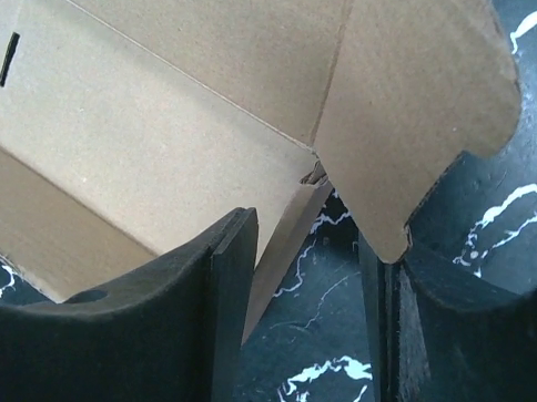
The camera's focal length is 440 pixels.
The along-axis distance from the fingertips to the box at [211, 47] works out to 2.0 cm.
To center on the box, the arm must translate left.
